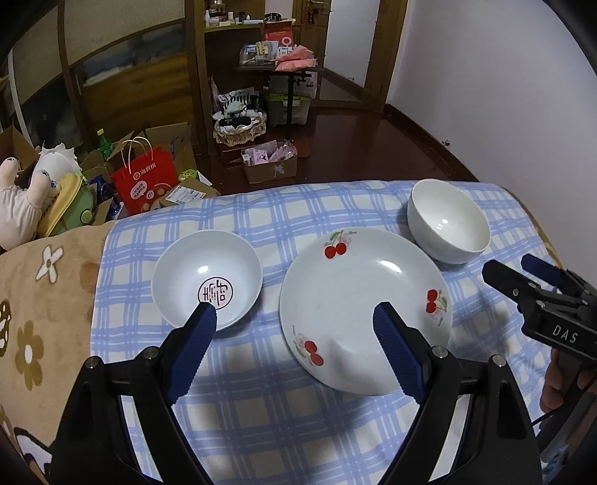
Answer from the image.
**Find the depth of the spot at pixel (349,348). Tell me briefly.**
The depth is 8.3 in.

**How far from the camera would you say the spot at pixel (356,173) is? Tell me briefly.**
It's roughly 44.7 in from the lens.

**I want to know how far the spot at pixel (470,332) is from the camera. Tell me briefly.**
The spot at pixel (470,332) sits about 8.3 in away.

